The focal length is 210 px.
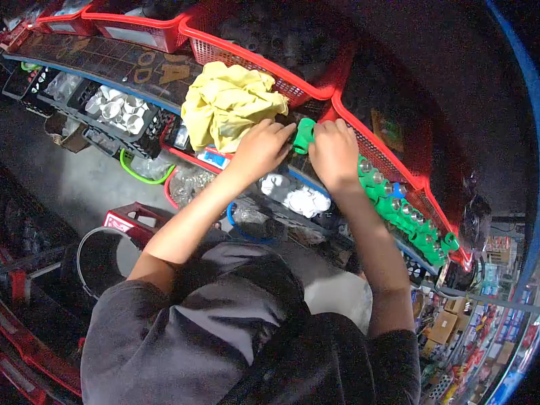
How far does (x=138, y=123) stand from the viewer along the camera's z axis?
0.525 m

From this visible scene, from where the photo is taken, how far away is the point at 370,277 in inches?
12.01

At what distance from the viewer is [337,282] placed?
58.98 inches

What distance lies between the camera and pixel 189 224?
293mm

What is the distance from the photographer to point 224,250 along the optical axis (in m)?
0.386

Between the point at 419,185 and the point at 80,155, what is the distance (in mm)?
1625

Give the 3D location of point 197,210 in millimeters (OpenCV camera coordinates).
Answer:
(-108, 11, 298)

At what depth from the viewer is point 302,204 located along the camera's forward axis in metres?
0.641

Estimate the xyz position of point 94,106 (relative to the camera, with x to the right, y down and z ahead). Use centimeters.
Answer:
(-60.3, -34.9, 47.2)

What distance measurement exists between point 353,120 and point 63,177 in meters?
1.568

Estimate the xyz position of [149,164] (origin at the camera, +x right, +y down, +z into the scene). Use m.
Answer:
(-0.631, -0.206, 0.949)

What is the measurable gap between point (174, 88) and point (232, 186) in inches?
9.10

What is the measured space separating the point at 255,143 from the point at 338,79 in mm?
184

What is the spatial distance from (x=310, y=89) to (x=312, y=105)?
0.140m

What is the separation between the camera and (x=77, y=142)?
82.9cm

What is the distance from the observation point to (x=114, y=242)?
0.636m

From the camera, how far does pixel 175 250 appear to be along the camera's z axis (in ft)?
0.943
